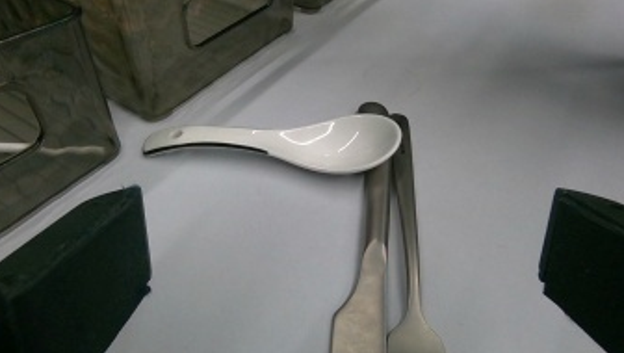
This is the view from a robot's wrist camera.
Operator: Of the white spoon near (303, 142) and the knife near (368, 277), is the latter farther from the camera? Format: JSON
Robot: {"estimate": false}
Operator: what is distance of the bench near (509, 64) to the camera
In centimeters, please. Format: JSON
Robot: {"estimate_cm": 30.7}
Operator: closest to cam between the spot at (400, 188) and the spot at (173, 318)? Format: JSON
Robot: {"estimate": "spot at (173, 318)"}
Operator: In three-dimensional space, how far apart are the spot at (400, 188) and the bench near (509, 64) in centimeters? Format: JSON
Robot: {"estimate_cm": 17.3}
Operator: camera to the spot at (398, 106) distance pls
In centimeters, please. Format: JSON
Robot: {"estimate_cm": 25.9}
Operator: Give the 3D distance separating the knife near (368, 277) and the white spoon near (303, 142). In centimeters, please. Format: JSON
Robot: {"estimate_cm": 8.6}
